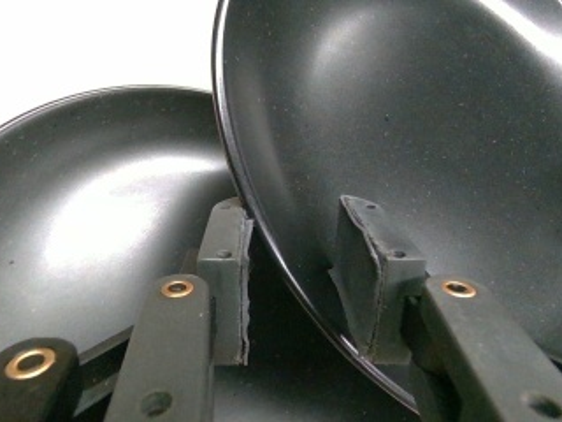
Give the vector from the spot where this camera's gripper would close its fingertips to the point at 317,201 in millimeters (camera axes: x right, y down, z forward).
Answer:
(7, -11, 5)

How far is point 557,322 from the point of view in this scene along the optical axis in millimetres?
137

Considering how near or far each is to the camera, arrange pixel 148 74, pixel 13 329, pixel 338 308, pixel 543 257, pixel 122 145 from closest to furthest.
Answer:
pixel 338 308
pixel 13 329
pixel 543 257
pixel 122 145
pixel 148 74

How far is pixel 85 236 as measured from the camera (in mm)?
159

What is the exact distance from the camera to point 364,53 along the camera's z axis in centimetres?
15.6

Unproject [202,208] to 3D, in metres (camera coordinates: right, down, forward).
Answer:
(-0.038, -0.001, 0.184)

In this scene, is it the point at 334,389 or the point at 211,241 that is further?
the point at 334,389

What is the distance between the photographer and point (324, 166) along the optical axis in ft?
0.419

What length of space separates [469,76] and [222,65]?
0.130m

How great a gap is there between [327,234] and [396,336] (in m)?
0.041

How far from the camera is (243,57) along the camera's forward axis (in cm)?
11.4

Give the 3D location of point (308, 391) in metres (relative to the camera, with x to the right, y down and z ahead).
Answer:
(0.011, 0.076, 0.162)

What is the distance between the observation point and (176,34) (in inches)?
10.85

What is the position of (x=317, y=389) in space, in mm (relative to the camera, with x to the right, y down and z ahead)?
(15, 76, 163)

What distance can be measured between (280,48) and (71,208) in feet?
0.357

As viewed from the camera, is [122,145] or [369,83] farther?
[122,145]

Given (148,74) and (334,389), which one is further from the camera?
(148,74)

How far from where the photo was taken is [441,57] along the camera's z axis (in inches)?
6.84

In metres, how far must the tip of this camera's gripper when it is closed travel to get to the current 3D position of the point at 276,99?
0.045

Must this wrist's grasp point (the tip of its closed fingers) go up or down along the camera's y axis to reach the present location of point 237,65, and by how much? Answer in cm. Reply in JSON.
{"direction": "up", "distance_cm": 5.0}

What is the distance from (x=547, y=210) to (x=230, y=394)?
15.3 centimetres

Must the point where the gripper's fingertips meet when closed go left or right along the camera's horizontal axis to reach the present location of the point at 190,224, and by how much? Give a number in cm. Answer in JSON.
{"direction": "left", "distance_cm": 4.7}

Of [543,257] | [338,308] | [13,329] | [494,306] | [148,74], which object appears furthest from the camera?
[148,74]

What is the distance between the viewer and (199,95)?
0.630ft

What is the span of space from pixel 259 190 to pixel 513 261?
0.108 metres

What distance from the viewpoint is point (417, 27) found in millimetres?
171

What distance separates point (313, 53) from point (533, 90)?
0.117 metres
